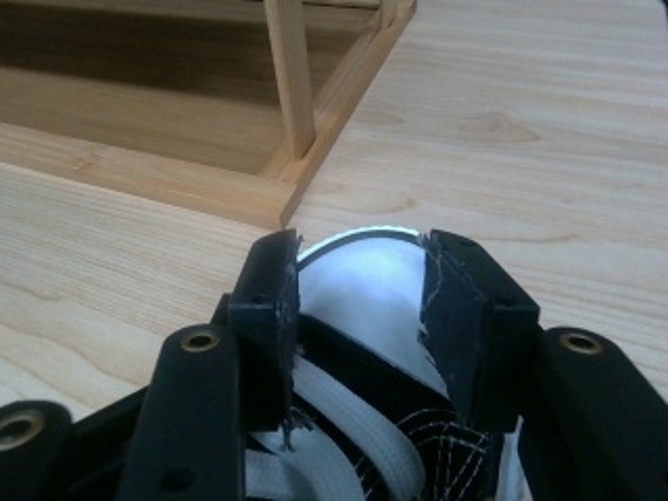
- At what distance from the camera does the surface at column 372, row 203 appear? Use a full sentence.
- The image puts the surface at column 372, row 203 at a depth of 20.3 centimetres.
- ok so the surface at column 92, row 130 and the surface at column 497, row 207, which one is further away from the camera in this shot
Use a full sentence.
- Between the surface at column 92, row 130 and the surface at column 497, row 207, the greater distance from the camera belongs to the surface at column 92, row 130.
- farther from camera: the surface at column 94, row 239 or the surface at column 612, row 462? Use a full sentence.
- For the surface at column 94, row 239 versus the surface at column 612, row 462, the deeper object is the surface at column 94, row 239.
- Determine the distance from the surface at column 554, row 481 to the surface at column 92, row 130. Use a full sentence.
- distance from the surface at column 554, row 481 to the surface at column 92, row 130 is roughly 26.6 centimetres
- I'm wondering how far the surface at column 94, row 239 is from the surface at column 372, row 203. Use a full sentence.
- The direct distance between the surface at column 372, row 203 and the surface at column 94, row 239 works out to 12.5 centimetres.
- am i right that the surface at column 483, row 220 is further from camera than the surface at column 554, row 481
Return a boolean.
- True
